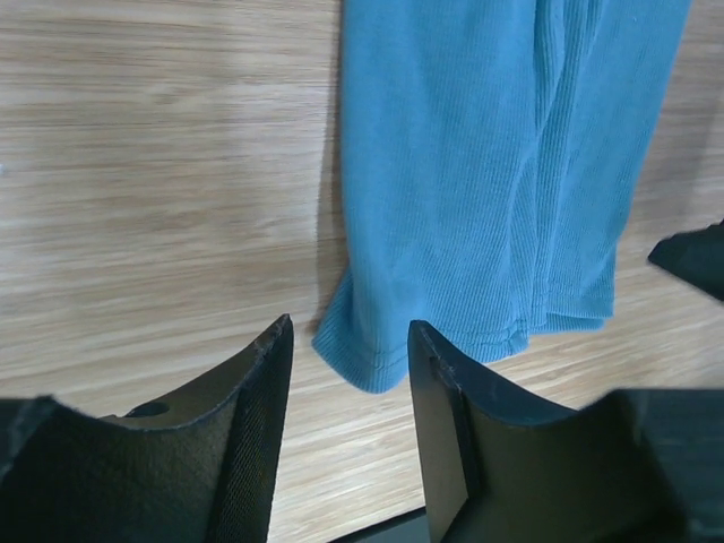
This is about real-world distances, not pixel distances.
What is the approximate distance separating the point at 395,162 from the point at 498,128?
4.3cm

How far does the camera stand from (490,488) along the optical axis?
0.209 feet

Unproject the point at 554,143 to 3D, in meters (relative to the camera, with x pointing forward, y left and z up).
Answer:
(0.192, -0.083, 0.057)

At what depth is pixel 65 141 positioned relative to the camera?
13.4 centimetres

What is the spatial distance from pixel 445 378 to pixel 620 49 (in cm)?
19.8

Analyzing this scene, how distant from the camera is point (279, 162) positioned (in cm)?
16.1

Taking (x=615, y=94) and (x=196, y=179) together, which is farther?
(x=615, y=94)

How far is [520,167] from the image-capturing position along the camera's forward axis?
176 mm

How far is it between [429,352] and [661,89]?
204 millimetres

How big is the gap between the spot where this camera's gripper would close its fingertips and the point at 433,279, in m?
0.05

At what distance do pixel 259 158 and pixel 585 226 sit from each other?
0.543 ft

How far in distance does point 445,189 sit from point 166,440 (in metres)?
0.15

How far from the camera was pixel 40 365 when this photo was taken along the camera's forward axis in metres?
0.15

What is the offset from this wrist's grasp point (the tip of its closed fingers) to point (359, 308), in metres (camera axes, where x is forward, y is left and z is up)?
(0.028, -0.002, 0.005)

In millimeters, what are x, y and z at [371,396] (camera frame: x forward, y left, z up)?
(211, -4, -58)

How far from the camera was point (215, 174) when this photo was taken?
0.15 meters

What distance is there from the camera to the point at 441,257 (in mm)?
184

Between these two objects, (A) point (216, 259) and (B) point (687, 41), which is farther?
(B) point (687, 41)

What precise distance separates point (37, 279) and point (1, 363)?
0.03 metres

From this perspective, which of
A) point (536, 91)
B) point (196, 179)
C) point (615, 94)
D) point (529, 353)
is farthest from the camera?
point (529, 353)

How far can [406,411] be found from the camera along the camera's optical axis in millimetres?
223

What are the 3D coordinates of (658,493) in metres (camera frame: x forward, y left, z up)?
(0.034, -0.023, -0.017)

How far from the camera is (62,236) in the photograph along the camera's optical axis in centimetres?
14.1

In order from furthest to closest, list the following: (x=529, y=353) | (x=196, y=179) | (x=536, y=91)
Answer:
(x=529, y=353), (x=536, y=91), (x=196, y=179)

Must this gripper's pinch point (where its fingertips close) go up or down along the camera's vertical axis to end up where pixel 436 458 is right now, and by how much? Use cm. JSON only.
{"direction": "down", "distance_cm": 2.5}

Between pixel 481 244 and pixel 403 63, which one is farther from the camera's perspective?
pixel 481 244

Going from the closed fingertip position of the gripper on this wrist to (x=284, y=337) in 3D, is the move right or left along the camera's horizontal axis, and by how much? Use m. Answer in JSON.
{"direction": "left", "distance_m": 0.020}
